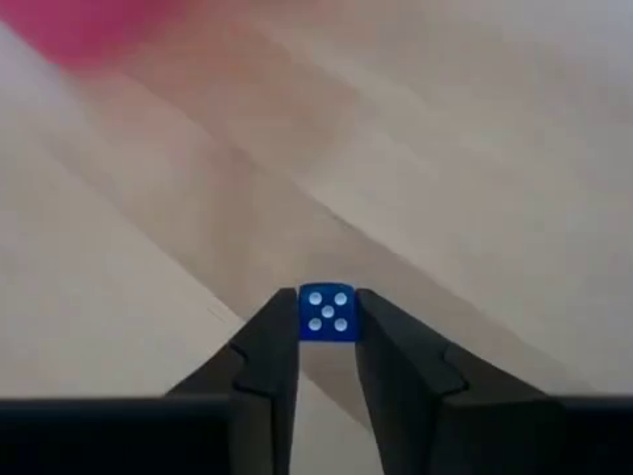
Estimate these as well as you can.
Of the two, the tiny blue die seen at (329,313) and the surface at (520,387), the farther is the tiny blue die seen at (329,313).
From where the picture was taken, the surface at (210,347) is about 138 mm away.
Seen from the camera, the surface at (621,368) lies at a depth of 123 mm.
